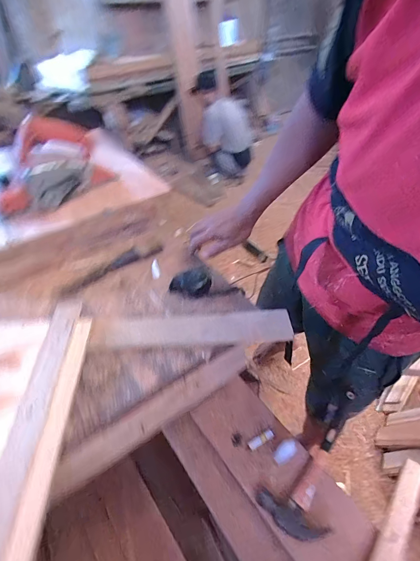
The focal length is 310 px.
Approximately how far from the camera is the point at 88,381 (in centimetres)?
46.5

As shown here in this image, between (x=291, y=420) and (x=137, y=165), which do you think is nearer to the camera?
(x=137, y=165)

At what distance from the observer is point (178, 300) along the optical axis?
58.2cm

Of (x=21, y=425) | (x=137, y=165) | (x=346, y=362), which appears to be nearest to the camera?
(x=21, y=425)

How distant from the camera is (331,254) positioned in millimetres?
455

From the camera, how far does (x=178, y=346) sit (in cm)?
50.5

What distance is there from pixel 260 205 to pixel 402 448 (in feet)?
3.478

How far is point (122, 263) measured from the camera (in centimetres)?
66.4

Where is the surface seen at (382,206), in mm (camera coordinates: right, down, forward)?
(145, -63, 260)

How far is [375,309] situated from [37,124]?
702mm

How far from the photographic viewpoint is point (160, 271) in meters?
0.627

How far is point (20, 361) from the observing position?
18.57 inches

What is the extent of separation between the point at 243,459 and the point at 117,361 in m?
0.275

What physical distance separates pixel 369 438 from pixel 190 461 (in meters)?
0.938

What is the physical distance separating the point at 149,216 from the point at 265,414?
1.670ft

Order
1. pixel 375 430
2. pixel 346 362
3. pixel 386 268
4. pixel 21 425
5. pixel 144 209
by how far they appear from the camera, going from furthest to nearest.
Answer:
pixel 375 430, pixel 144 209, pixel 346 362, pixel 21 425, pixel 386 268

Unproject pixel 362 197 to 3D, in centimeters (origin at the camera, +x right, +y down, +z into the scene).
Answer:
(13.5, -7.4, 27.3)

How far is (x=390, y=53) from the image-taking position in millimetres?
208

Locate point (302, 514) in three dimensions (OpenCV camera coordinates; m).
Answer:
(0.138, 0.351, 0.463)

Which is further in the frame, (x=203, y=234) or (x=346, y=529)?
(x=203, y=234)

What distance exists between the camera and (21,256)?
0.621m

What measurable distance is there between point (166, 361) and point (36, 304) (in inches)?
11.24

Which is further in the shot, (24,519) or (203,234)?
(203,234)
